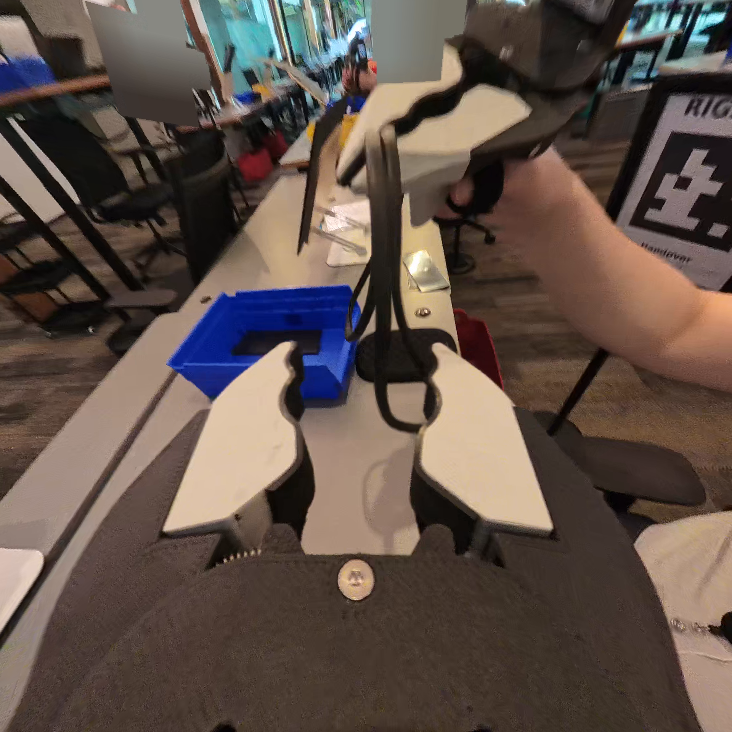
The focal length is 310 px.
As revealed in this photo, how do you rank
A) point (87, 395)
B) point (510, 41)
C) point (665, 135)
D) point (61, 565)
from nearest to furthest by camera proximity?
point (510, 41) → point (61, 565) → point (665, 135) → point (87, 395)

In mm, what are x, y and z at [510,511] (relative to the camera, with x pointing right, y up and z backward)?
(30, -30, -64)

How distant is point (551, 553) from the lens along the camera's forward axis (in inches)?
2.25

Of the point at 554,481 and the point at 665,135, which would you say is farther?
the point at 665,135

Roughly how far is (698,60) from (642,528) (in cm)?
322.9

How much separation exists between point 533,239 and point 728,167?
47.4 cm

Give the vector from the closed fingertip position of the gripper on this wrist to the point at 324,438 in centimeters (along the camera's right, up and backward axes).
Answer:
(-6.5, -12.4, -34.4)

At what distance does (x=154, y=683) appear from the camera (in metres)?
0.04

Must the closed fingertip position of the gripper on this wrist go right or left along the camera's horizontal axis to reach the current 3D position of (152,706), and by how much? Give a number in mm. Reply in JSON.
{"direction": "left", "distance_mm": 25}

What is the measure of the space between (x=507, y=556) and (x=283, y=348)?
0.10 meters

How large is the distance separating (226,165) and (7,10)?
9.495 feet

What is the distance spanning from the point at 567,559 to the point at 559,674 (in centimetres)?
2.0

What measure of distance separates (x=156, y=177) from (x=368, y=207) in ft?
14.70

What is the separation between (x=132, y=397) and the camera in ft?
2.03

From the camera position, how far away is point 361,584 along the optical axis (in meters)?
0.05

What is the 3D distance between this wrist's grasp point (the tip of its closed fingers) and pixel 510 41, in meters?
0.17

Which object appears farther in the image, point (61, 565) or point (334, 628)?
point (61, 565)

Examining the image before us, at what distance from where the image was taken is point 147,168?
15.536ft

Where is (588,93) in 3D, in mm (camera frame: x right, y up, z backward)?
(114, 140, -157)

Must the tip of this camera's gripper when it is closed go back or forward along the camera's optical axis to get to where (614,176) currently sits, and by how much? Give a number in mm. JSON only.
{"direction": "forward", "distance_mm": 2423}

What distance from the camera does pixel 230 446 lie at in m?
0.08

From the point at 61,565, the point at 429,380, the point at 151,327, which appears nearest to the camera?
the point at 429,380

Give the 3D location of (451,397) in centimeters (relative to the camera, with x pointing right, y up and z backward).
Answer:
(2.7, -1.0, -9.5)

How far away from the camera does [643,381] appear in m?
1.26

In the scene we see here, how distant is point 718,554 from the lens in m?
0.32

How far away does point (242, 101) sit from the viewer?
394.8 centimetres

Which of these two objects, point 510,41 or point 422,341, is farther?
point 422,341
